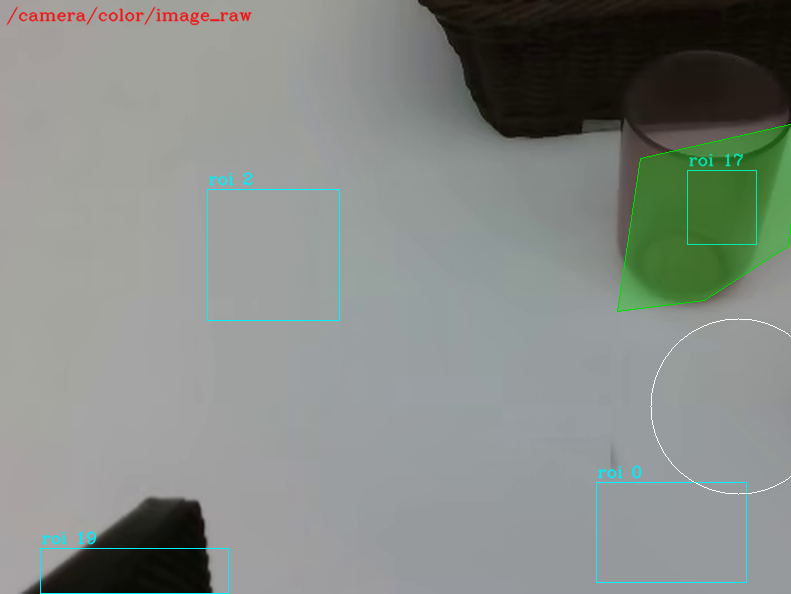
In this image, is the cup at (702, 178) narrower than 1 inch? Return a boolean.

false

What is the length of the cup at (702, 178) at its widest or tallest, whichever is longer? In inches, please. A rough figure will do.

4 inches

